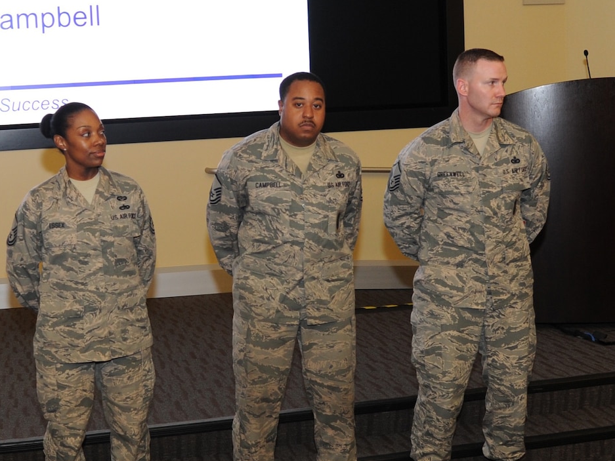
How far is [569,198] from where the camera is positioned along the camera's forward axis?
526 centimetres

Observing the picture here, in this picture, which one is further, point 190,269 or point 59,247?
point 190,269

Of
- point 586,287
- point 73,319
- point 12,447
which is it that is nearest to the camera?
point 73,319

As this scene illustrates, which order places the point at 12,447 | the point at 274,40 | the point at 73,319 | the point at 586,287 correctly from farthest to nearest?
the point at 274,40
the point at 586,287
the point at 12,447
the point at 73,319

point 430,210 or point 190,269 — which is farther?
point 190,269

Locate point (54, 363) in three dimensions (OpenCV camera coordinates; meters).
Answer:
(-0.80, 0.42, 3.29)

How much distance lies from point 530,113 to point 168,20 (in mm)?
2189

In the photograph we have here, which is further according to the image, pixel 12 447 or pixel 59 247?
pixel 12 447

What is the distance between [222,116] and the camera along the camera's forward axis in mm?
6369

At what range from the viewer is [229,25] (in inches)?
247

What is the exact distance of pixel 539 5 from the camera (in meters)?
6.96

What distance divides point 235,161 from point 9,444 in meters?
1.40

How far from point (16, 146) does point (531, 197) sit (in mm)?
3478

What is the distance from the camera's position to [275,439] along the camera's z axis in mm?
3737

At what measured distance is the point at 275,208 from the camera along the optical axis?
3.47 meters

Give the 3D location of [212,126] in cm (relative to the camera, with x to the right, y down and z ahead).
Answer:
(-57, -62, 638)

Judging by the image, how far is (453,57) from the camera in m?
6.71

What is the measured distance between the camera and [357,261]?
6.68 metres

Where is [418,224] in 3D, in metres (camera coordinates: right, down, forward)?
(0.40, -0.02, 3.75)

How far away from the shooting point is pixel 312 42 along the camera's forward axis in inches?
254

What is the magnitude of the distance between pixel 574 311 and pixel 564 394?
963mm

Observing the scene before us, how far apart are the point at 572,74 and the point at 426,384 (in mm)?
3960

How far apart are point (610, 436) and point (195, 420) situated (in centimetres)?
168
